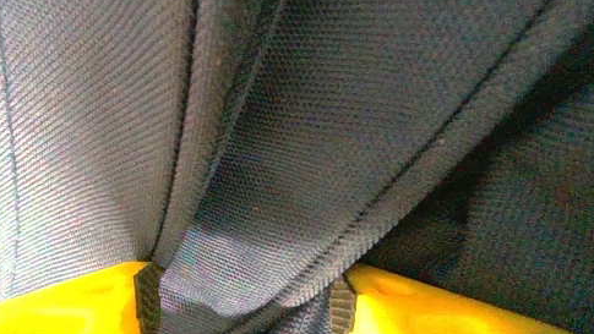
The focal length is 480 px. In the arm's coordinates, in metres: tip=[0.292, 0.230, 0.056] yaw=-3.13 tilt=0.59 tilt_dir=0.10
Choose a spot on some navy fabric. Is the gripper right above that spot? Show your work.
Navy fabric: pixel (254, 235)
Spot straight below the gripper: (245, 284)
Error right in the picture ~ 0.003 m
Error up in the picture ~ 0.016 m
Picture right, in the arm's axes = (cos(yaw), sin(yaw)) = (cos(-3.13), sin(-3.13)) = (-1.000, -0.012)
Picture up, in the arm's axes = (-sin(yaw), cos(yaw)) = (0.012, -1.000)
Move = error right * picture right + error up * picture up = 0.003 * (-1.000, -0.012) + 0.016 * (0.012, -1.000) = (-0.003, -0.016) m
New position = tip + move = (0.292, 0.230) + (-0.003, -0.016) = (0.289, 0.214) m
Length of the move = sqrt((-0.003)**2 + (-0.016)**2) = 0.016 m
Lined up (within 0.02 m)? 0.016 < 0.02, so yes
